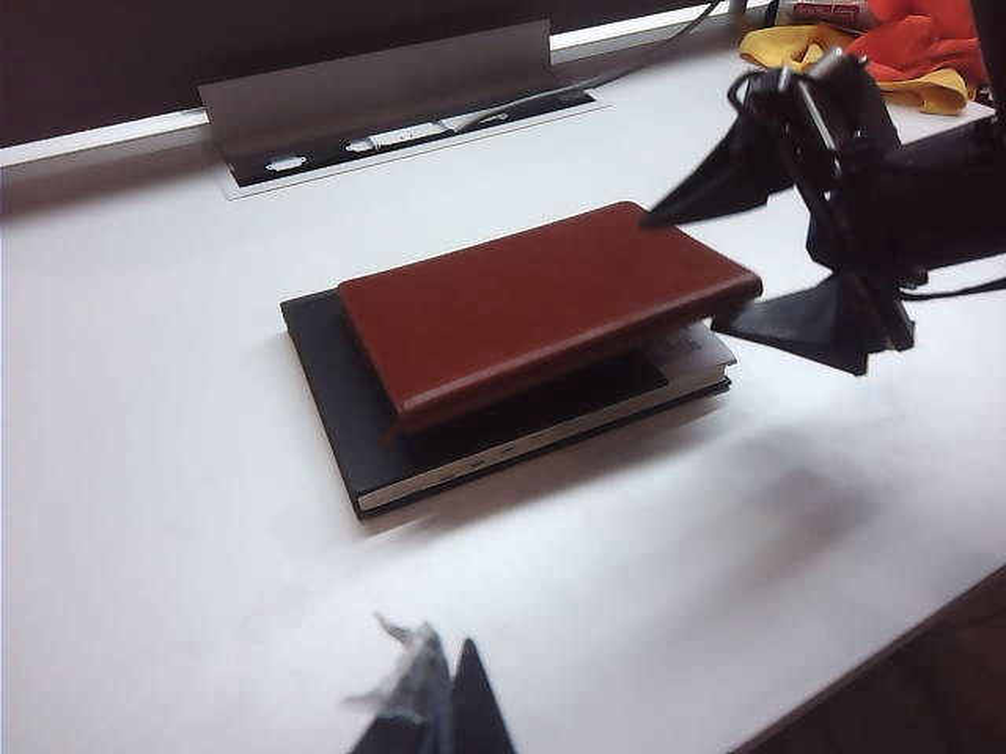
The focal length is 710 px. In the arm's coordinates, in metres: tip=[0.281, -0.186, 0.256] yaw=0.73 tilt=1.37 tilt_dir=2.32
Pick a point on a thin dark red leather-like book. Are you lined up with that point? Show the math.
Thin dark red leather-like book: at (466, 329)
Spot straight below the gripper: below the image
Offset right in the image ~ -0.032 m
Offset up in the image ~ 0.292 m
Image right, in the arm's axes = (cos(yaw), sin(yaw)) = (cos(0.73), sin(0.73)) = (0.745, 0.667)
Image up, in the arm's axes = (-sin(yaw), cos(yaw)) = (-0.667, 0.745)
Move = offset right * image right + offset up * image up = -0.032 * (0.745, 0.667) + 0.292 * (-0.667, 0.745) = (-0.219, 0.196) m
Target = tip + move = (0.281, -0.186) + (-0.219, 0.196) = (0.062, 0.010) m
Length of the move = sqrt((-0.219)**2 + 0.196**2) = 0.294 m
Lined up (within 0.02 m)? 0.294 >= 0.02, so no
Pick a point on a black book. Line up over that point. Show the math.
Black book: at (389, 467)
Spot straight below the gripper: below the image
Offset right in the image ~ -0.069 m
Offset up in the image ~ 0.208 m
Image right, in the arm's axes = (cos(yaw), sin(yaw)) = (cos(0.73), sin(0.73)) = (0.745, 0.667)
Image up, in the arm's axes = (-sin(yaw), cos(yaw)) = (-0.667, 0.745)
Move = offset right * image right + offset up * image up = -0.069 * (0.745, 0.667) + 0.208 * (-0.667, 0.745) = (-0.190, 0.109) m
Target = tip + move = (0.281, -0.186) + (-0.190, 0.109) = (0.091, -0.077) m
Length of the move = sqrt((-0.190)**2 + 0.109**2) = 0.219 m
Lined up to begin with (within 0.02 m)? 0.219 >= 0.02, so no
